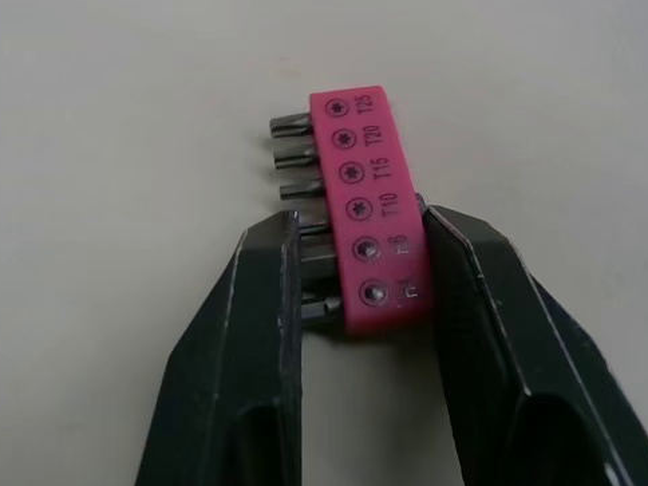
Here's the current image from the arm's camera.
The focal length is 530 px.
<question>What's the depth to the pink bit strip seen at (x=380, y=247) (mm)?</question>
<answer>89</answer>
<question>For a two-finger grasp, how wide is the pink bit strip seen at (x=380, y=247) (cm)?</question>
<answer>1.5</answer>
